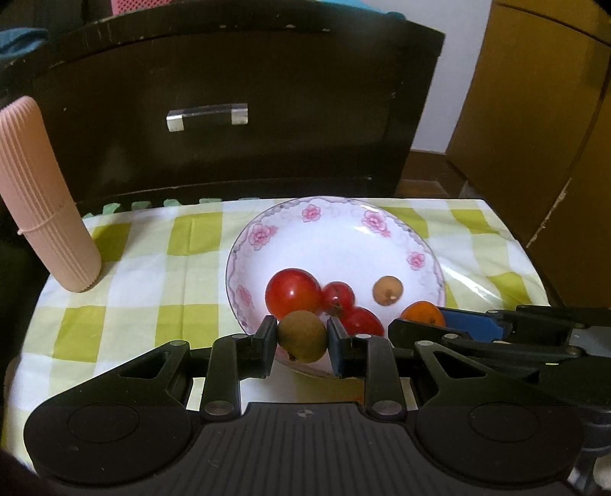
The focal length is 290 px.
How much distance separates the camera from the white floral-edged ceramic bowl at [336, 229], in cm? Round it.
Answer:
~29cm
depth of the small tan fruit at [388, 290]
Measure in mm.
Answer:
~229mm
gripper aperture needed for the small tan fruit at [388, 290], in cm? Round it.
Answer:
~3cm
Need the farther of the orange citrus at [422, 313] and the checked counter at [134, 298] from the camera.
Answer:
the checked counter
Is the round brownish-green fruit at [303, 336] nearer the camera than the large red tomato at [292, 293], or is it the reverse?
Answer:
the round brownish-green fruit
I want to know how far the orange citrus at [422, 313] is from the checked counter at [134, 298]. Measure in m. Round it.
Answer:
~0.24m
